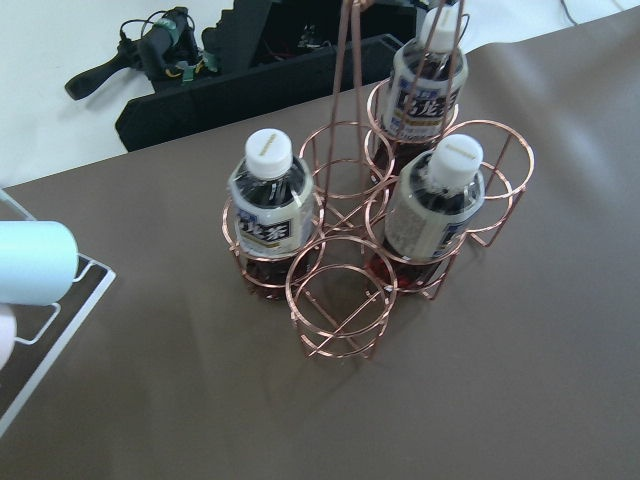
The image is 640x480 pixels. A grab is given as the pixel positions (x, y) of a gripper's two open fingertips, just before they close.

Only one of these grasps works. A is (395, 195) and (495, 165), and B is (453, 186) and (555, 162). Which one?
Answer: A

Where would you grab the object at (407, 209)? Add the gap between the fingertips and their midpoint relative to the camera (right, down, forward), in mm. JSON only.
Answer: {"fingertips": [[387, 176], [488, 154]], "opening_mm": 76, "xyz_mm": [86, -56, 342]}

